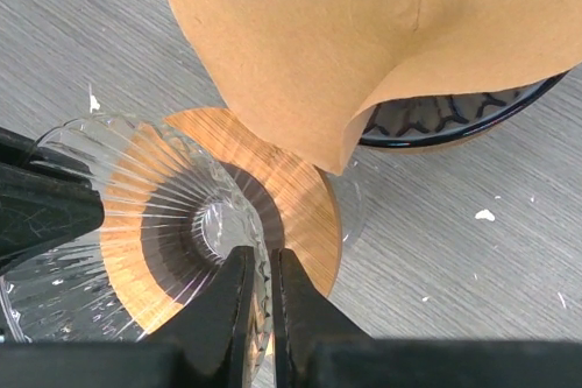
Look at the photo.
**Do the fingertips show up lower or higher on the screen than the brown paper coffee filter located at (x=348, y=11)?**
Lower

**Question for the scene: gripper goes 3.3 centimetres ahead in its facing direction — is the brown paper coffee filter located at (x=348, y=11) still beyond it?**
No

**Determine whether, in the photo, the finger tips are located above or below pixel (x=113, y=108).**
Below

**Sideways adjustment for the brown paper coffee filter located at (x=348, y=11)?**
Right 2 centimetres

